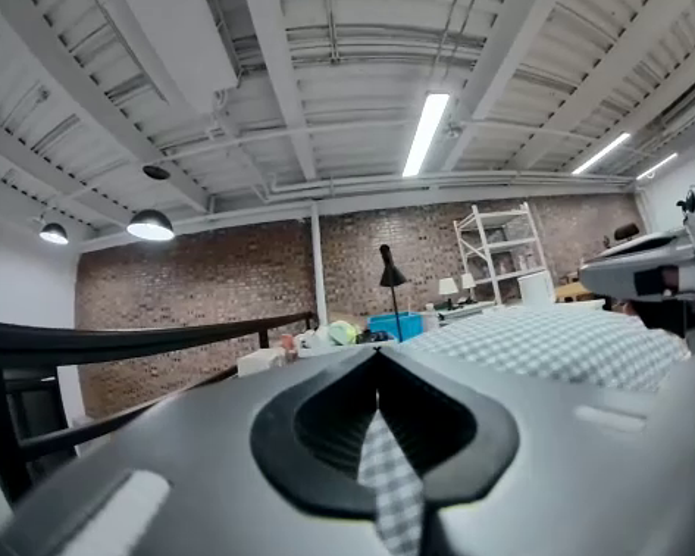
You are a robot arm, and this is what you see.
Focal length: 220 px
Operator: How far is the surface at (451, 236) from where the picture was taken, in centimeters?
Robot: Maybe 311.6 cm.
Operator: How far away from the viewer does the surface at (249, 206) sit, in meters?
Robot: It's about 3.391 m away.
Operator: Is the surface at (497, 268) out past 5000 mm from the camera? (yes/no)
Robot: No.
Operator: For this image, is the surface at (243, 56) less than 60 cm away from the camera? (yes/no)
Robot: No.
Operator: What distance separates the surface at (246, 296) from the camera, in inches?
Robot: It's roughly 124.6 in from the lens.
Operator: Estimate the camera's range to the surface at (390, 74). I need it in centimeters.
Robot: The depth is 151.5 cm.
